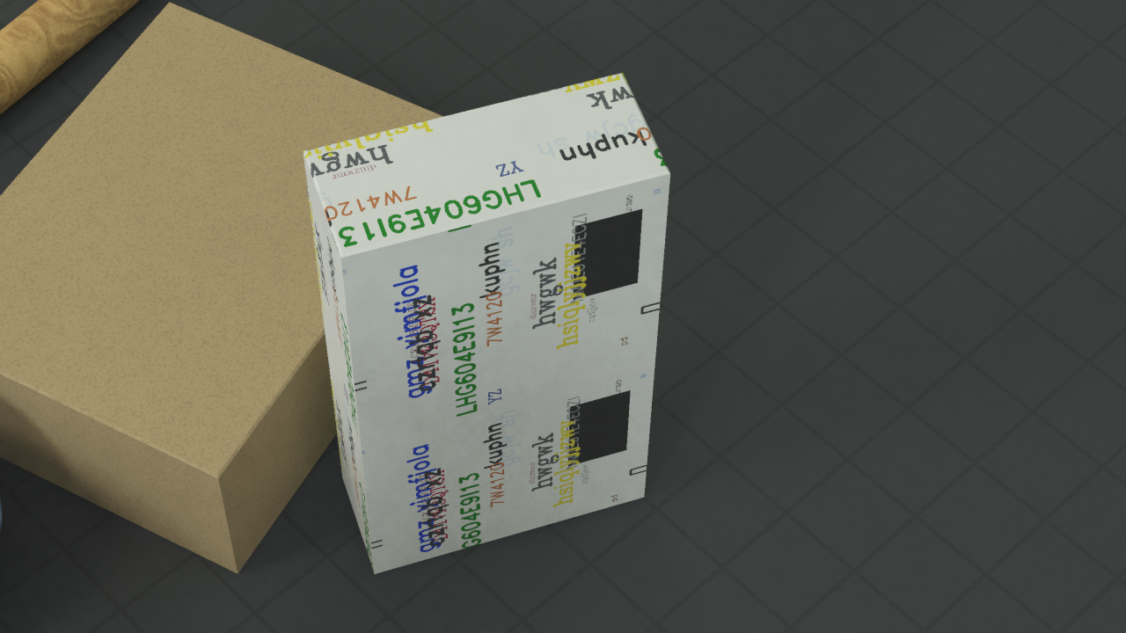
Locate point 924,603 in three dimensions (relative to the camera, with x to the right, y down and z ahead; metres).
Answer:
(0.121, 0.096, 0.766)

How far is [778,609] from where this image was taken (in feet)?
2.506

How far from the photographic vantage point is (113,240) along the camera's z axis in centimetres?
77.3

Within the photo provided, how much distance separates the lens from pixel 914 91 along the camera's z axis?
900mm

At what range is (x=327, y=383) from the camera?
77.4 centimetres

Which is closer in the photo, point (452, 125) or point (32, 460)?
point (452, 125)

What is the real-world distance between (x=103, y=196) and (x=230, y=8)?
162mm

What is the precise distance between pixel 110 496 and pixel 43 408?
0.044 meters

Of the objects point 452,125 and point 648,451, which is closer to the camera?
point 452,125

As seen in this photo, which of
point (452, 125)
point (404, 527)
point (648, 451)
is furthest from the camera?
point (648, 451)

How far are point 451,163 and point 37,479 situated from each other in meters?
0.229

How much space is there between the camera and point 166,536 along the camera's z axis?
2.540 feet

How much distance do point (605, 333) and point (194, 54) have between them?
0.215 meters

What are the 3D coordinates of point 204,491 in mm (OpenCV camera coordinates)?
(-114, 56, 732)

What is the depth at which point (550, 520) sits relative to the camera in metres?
0.780

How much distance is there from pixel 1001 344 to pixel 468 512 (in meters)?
0.210

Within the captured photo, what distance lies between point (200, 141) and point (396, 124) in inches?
2.69

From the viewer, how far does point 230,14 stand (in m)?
0.919

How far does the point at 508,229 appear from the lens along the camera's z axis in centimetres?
64.2

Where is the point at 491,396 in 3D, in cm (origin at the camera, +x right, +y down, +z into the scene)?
(-2.2, 2.5, 70.7)

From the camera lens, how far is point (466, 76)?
35.48 inches

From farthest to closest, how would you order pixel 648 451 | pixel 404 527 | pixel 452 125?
pixel 648 451
pixel 404 527
pixel 452 125
